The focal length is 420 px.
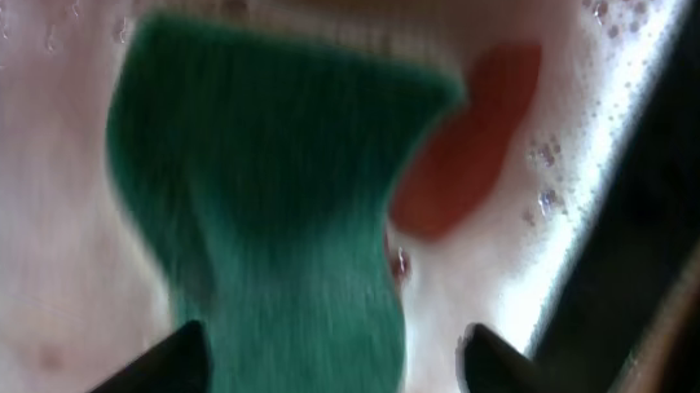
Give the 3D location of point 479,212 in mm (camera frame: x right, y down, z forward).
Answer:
(37, 5, 123)

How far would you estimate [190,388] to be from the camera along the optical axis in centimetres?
8.4

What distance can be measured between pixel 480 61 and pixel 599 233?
6.6cm

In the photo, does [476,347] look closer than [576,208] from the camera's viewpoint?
Yes

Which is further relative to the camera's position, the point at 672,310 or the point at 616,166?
the point at 672,310

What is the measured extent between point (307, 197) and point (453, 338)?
0.244ft

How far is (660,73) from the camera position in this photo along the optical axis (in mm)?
114

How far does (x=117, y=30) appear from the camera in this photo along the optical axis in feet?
0.304

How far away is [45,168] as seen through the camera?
0.100 metres

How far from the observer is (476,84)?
0.359 ft

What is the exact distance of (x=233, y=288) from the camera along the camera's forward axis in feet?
0.340

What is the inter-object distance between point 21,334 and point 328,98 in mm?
108

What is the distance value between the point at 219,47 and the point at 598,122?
102 millimetres

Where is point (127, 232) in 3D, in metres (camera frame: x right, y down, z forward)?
(-0.059, 0.009, 0.109)

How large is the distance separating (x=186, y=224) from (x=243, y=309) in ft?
0.085

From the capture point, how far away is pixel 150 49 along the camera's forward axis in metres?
0.084

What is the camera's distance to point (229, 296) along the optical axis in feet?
0.342

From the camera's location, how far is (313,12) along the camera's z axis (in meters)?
0.098

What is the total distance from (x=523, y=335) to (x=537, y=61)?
0.284 ft

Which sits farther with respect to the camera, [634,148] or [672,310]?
[672,310]

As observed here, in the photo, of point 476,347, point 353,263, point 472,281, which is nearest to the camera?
point 476,347

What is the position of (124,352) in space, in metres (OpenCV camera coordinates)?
(-0.066, 0.046, 0.121)

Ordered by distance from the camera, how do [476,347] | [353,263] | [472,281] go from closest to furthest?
[476,347] < [353,263] < [472,281]
